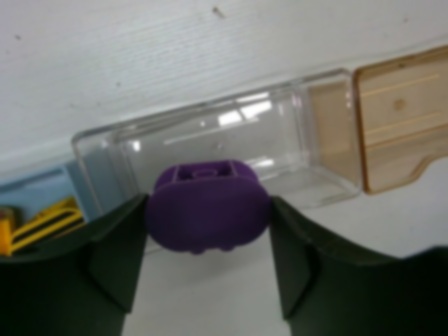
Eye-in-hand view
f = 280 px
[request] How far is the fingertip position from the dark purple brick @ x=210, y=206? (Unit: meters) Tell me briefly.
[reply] The gap is 0.019 meters.
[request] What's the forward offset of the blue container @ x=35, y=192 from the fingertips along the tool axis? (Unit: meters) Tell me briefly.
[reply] Still 0.036 meters.
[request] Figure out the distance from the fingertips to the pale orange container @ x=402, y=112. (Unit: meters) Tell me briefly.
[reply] About 0.198 meters.
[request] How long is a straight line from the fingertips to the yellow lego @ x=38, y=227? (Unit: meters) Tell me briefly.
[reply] 0.122 meters in a straight line.
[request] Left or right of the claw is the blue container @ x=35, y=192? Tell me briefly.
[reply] The blue container @ x=35, y=192? left.
